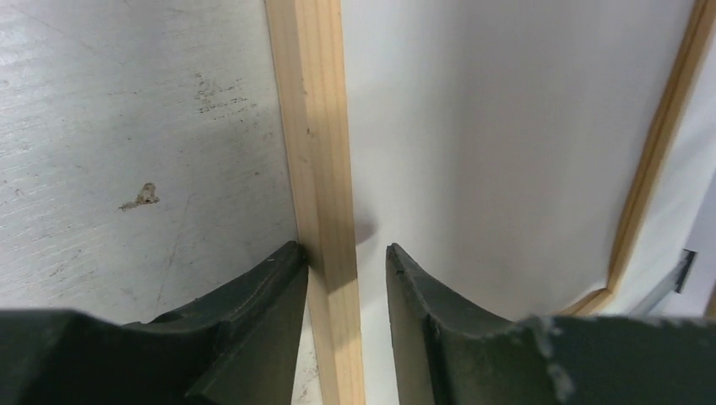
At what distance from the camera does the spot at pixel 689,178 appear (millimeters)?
Approximately 442 millimeters
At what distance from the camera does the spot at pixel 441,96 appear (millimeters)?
Approximately 161 millimeters
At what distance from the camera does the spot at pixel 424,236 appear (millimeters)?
Approximately 192 millimeters
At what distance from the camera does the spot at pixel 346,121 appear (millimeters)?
Approximately 121 millimeters
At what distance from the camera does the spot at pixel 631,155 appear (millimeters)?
Approximately 310 millimeters
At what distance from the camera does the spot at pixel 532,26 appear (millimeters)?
Approximately 178 millimeters
